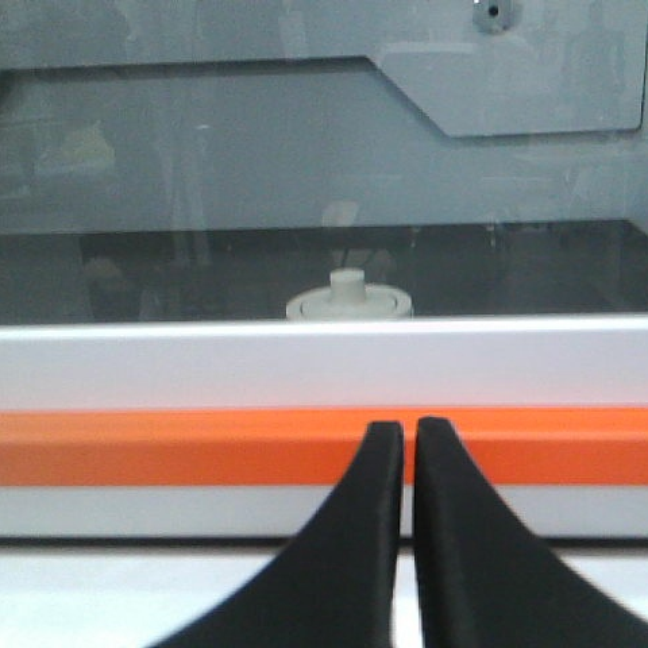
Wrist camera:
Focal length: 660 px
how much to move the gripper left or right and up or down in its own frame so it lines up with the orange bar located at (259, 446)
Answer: Left 0.060 metres; down 0.079 metres.
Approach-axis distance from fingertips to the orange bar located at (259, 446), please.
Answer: 0.129 metres.
